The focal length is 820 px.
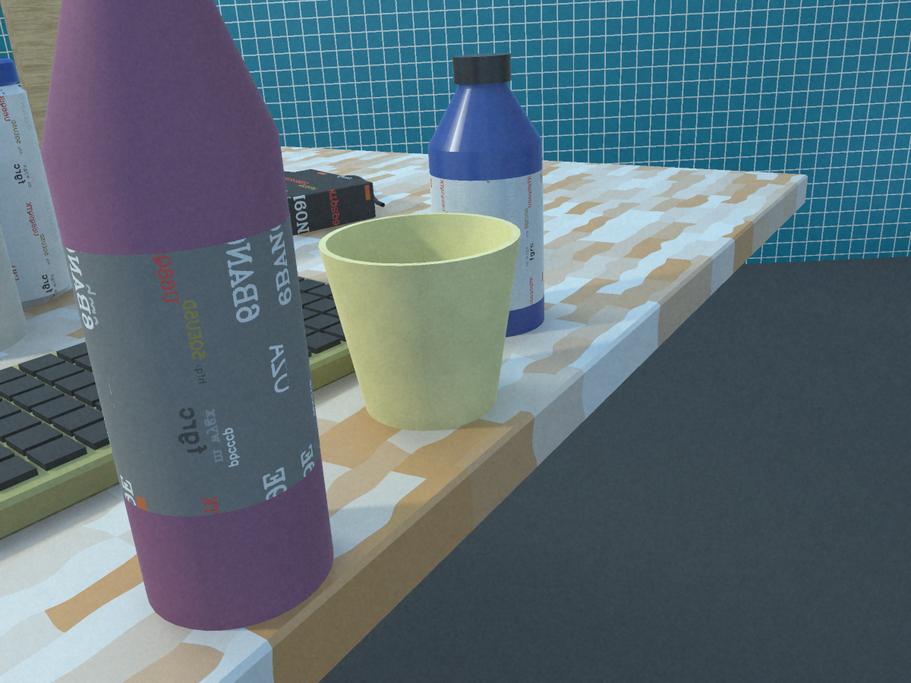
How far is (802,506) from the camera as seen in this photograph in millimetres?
1470

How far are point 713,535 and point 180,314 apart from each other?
1350 mm

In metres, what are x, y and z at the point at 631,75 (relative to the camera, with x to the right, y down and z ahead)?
(0.557, -0.843, 2.583)

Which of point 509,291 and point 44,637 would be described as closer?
point 44,637

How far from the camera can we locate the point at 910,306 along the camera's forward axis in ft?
7.72

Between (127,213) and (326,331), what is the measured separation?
0.743 ft

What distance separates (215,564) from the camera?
0.761 feet

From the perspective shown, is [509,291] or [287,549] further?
[509,291]

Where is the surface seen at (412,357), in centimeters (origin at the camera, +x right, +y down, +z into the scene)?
(-1.7, 0.6, 32.9)

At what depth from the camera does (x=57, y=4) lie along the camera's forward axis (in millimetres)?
2401

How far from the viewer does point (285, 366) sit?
0.743 feet

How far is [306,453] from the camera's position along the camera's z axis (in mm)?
241

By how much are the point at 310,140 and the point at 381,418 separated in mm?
2458

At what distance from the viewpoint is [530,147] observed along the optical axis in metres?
0.41

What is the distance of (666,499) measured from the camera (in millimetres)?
1513

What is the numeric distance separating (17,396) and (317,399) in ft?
0.43

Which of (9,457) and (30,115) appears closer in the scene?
(9,457)
